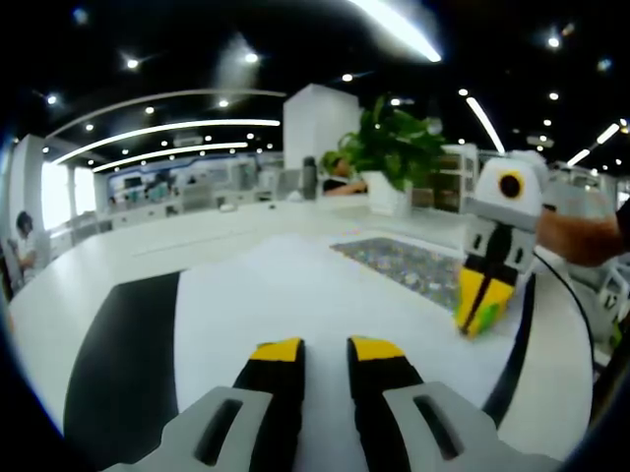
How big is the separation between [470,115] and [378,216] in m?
4.508

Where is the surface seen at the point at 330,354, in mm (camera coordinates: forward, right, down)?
(116, 4, 70)

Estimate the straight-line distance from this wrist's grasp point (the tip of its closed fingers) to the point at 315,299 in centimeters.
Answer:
5.7

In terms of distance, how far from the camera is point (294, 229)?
17.37 inches

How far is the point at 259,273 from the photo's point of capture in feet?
0.763

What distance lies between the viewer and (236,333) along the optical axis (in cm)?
13.3

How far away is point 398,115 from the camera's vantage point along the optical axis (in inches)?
20.38

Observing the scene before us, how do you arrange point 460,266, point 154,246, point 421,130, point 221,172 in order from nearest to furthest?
1. point 460,266
2. point 154,246
3. point 421,130
4. point 221,172

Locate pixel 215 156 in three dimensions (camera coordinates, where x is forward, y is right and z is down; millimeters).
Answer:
(4483, -2750, -2127)

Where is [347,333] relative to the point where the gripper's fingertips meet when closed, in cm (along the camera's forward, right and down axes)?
(1.1, 1.9, 1.4)

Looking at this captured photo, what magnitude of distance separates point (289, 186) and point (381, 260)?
2703 mm

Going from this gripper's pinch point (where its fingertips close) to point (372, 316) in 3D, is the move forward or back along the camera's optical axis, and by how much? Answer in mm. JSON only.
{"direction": "forward", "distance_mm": 28}

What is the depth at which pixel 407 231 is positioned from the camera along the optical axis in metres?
0.403

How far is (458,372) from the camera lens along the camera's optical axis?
8.6 cm

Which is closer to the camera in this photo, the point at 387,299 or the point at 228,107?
the point at 387,299

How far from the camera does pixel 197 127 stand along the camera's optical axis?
4.032 metres

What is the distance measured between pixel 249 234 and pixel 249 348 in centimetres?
32.7

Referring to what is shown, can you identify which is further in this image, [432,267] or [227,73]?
[227,73]

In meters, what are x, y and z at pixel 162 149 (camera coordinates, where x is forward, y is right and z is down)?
(3.786, -4.102, -2.321)

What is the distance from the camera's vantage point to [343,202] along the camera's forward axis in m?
0.942

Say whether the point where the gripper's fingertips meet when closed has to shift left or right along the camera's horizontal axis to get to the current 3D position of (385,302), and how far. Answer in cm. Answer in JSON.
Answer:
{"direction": "right", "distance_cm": 5.5}

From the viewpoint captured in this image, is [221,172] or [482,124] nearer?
[482,124]

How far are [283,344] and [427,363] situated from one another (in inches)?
3.34

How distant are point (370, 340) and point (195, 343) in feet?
0.394

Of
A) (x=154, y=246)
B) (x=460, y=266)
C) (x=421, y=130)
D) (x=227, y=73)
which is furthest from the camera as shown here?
(x=227, y=73)

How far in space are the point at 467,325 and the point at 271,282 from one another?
0.183m

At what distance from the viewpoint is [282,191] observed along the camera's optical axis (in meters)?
2.759
